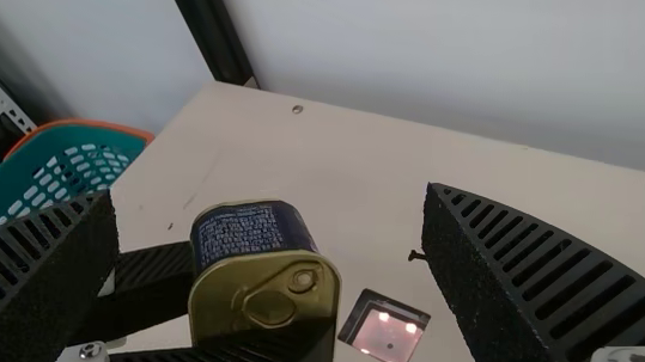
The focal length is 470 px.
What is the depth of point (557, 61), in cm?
42.9
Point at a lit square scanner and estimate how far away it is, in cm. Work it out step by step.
Pixel: (384, 329)
Edge pixels: (351, 311), (417, 344)
Apparent span = √((417 − 351)² + (344 − 311)²) = 74 px
Real span ≈ 6.1 cm
Depth = focal length × real span / apparent span = 470 × 6.1 / 74 = 38.7 cm
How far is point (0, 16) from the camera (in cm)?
108.1
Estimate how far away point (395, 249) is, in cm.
42.8
